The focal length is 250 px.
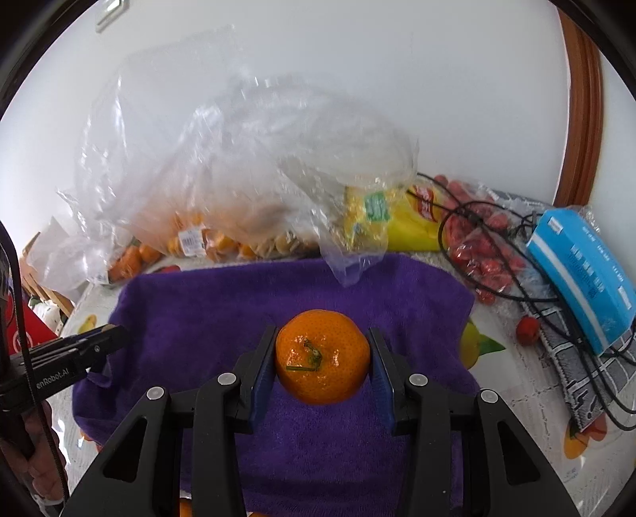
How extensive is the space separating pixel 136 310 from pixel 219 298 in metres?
0.12

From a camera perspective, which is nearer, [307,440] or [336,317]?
[336,317]

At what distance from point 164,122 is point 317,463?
472 mm

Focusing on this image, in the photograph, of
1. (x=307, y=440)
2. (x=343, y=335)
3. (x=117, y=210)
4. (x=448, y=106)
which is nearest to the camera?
(x=343, y=335)

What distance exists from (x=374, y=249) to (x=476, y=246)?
108mm

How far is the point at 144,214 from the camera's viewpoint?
0.716ft

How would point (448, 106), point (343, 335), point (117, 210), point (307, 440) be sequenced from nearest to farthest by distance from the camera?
point (343, 335) < point (307, 440) < point (117, 210) < point (448, 106)

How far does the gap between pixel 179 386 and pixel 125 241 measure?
0.17 metres

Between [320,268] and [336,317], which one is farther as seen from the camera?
[320,268]

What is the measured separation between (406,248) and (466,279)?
75 millimetres

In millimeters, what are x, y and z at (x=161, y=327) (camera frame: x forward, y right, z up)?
(230, -183, -64)

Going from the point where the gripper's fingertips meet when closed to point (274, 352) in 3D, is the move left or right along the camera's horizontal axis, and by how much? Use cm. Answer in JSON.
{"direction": "left", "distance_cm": 2.2}

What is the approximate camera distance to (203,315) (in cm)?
23.7

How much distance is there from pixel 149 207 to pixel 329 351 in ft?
0.83

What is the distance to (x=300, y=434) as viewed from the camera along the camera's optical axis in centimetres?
14.5

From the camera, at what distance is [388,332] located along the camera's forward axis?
19.1 centimetres

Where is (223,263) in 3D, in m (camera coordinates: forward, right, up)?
(0.301, -0.128, 0.009)

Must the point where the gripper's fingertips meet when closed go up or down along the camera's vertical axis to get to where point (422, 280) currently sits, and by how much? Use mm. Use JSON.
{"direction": "up", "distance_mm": 28}

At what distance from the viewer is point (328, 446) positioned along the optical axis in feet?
0.45

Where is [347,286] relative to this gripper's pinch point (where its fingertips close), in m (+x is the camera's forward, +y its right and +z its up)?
(0.094, 0.022, 0.022)

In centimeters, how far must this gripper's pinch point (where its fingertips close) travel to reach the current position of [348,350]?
3.7

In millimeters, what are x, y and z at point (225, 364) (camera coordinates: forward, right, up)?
(193, -85, -83)

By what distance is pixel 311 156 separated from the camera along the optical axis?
0.665 ft

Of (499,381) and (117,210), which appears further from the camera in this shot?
(117,210)

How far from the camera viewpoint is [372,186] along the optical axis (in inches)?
7.44

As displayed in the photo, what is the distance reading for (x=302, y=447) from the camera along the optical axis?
138 millimetres

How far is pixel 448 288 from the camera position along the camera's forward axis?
195 mm
